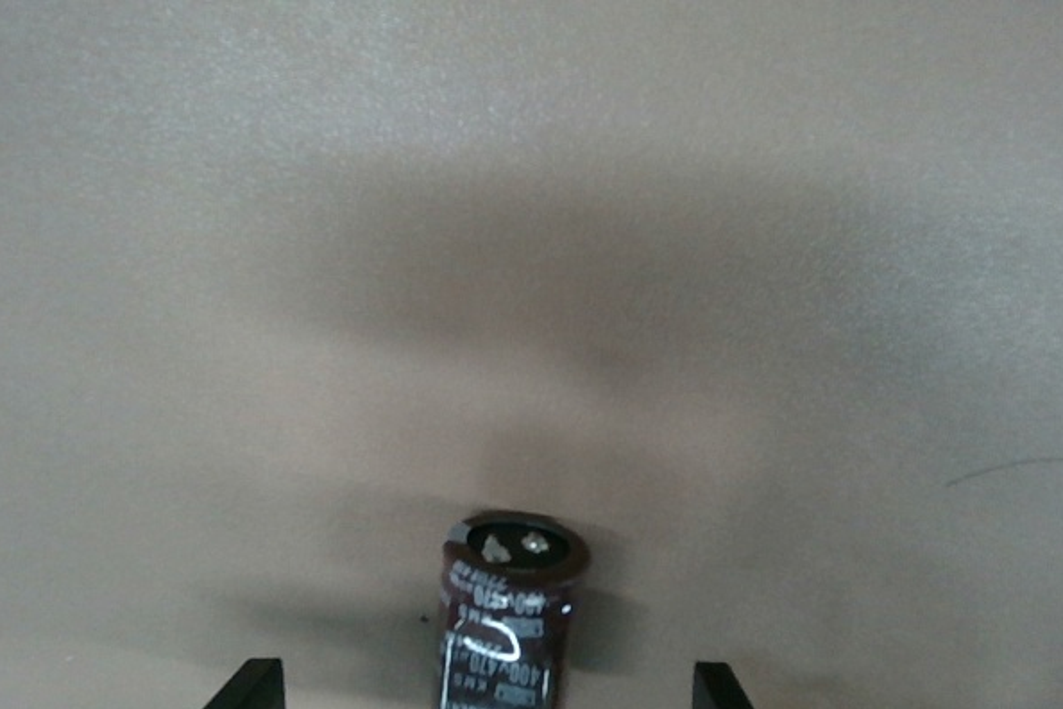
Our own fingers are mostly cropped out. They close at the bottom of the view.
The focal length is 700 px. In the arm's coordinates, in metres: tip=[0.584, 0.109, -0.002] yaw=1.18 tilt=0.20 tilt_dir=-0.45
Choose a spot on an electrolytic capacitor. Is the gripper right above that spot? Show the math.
Electrolytic capacitor: pixel (503, 668)
Spot straight below the gripper: (488, 699)
Gap right in the image ≈ 0.005 m
Gap up in the image ≈ 0.024 m
Image right, in the arm's axes = (cos(yaw), sin(yaw)) = (cos(1.18), sin(1.18)) = (0.381, 0.925)
Image up, in the arm's axes = (-sin(yaw), cos(yaw)) = (-0.925, 0.381)
Move = gap right · image right + gap up · image up = 0.005 · (0.381, 0.925) + 0.024 · (-0.925, 0.381) = (-0.020, 0.014) m
New position = tip + move = (0.584, 0.109) + (-0.020, 0.014) = (0.564, 0.123) m
Length of the move = √((-0.020)² + 0.014²) = 0.024 m
Lined up (within 0.02 m)? 0.024 ≥ 0.02, so no
